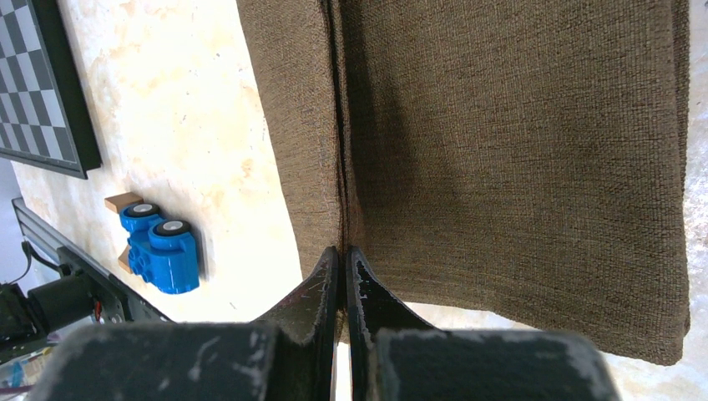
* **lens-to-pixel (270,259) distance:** 10.1 inches.
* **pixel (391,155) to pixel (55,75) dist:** 13.8 inches.
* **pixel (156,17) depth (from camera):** 9.9 inches.
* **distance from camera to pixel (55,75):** 13.0 inches.
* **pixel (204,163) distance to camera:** 10.6 inches.
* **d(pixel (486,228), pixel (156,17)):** 10.2 inches.
